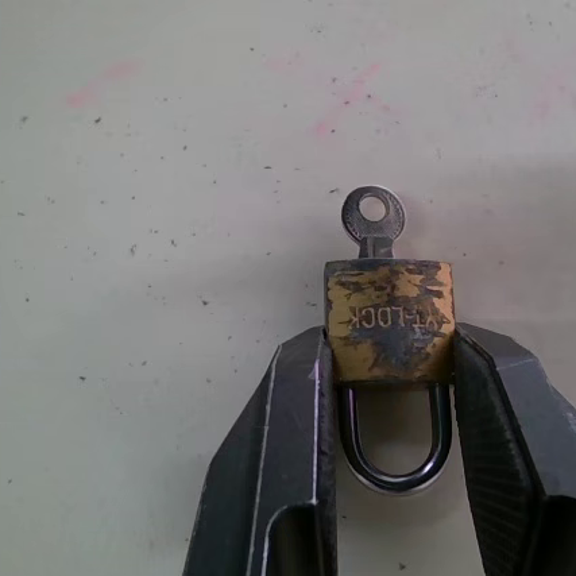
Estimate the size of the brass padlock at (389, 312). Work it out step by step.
Actual size ≈ 5.6 cm
Opposite edges: (389, 192), (389, 493)
Apparent size = 493 - 192 = 301 px
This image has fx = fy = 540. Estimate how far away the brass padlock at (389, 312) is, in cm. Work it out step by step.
Depth = focal length * actual size / apparent size = 540 * 5.6 / 301 = 10.0 cm
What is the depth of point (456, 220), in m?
0.12
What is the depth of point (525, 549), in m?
0.06
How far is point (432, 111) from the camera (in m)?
0.12
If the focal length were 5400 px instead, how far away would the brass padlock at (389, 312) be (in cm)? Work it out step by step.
Depth = focal length * actual size / apparent size = 5400 * 5.6 / 301 = 100.5 cm
